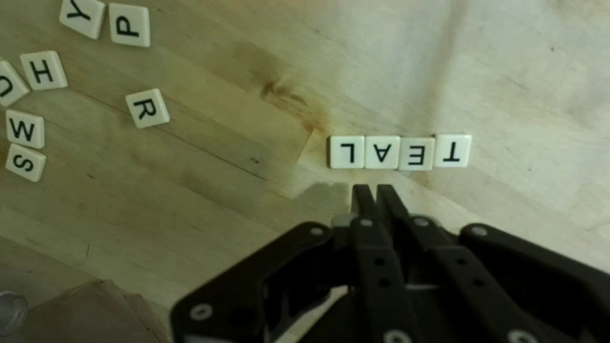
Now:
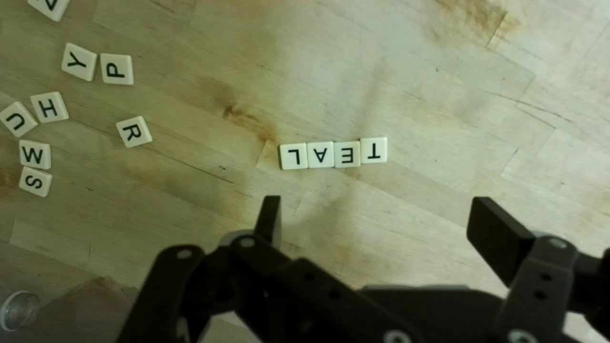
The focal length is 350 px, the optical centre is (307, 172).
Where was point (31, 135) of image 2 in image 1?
[20, 104]
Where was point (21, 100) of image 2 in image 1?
[9, 60]
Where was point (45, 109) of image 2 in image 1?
[37, 73]
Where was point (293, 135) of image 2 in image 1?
[349, 124]
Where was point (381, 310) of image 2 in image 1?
on the gripper
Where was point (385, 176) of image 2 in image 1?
[461, 185]
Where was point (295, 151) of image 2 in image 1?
[350, 146]
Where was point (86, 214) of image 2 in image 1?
[85, 206]
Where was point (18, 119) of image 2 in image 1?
[5, 83]
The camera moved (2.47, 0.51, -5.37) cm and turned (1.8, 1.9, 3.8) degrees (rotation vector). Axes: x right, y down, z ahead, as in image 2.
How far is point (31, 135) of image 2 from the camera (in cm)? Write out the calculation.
Same point in image 1: (20, 104)
Lens distortion: small
Corrected for the turn = (20, 104) rotated by (-1.8, -1.9, -3.8) degrees = (-2, 134)
Shift in x = -2 - 31 = -33 px
Pixels from centre = -2 - 307 = -309 px
Depth = (focal length * move right - pixels from centre * move ahead) / shift = (350 * 2.47 - (-309) * (-5.37)) / (-33) = (864.5 - 1659.33) / (-33) = -794.83 / (-33) = 24.1 cm
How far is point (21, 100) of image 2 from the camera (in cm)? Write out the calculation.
Same point in image 1: (9, 60)
Lens distortion: small
Corrected for the turn = (9, 60) rotated by (-1.8, -1.9, -3.8) degrees = (-15, 90)
Shift in x = -15 - 21 = -36 px
Pixels from centre = -15 - 307 = -322 px
Depth = (focal length * move right - pixels from centre * move ahead) / shift = (350 * 2.47 - (-322) * (-5.37)) / (-36) = (864.5 - 1729.14) / (-36) = -864.64 / (-36) = 24.0 cm
